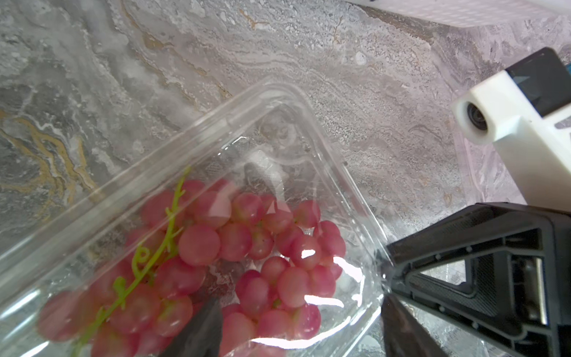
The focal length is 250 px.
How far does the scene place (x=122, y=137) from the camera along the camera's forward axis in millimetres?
146

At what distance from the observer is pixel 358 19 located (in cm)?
19.2

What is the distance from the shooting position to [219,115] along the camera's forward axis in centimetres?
16.3

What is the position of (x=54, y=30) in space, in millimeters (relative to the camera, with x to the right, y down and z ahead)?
(-117, -71, 131)

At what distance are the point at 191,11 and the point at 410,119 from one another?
194 millimetres

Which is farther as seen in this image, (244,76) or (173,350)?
(244,76)

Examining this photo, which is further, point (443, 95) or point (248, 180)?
point (443, 95)

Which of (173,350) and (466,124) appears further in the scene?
(466,124)

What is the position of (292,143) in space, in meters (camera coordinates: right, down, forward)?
(0.006, -0.025, 0.183)

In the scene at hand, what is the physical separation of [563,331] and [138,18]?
0.837 feet

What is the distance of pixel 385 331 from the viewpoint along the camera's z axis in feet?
0.297

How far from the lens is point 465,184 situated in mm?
259

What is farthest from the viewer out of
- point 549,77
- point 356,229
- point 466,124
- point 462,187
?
point 462,187

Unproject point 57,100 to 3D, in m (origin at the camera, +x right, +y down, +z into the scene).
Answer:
(-0.117, -0.038, 0.135)

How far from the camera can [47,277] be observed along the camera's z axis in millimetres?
141

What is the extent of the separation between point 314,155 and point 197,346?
0.453ft

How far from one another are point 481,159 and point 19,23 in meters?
0.383

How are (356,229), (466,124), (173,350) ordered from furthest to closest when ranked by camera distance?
(356,229), (466,124), (173,350)

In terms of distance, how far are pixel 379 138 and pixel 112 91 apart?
0.192m

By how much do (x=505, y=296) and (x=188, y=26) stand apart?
0.221m

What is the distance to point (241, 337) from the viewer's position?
0.135 metres

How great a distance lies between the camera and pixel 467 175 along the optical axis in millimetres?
259

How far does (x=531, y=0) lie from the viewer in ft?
0.356
